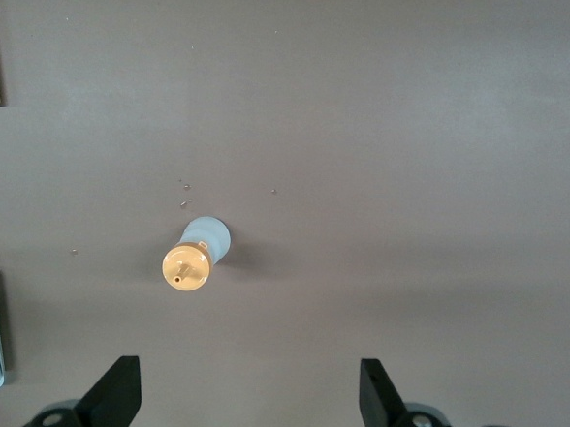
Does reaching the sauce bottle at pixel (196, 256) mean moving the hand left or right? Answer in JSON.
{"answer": "left"}
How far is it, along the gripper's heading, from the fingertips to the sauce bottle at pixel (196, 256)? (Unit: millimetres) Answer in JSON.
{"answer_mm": 243}
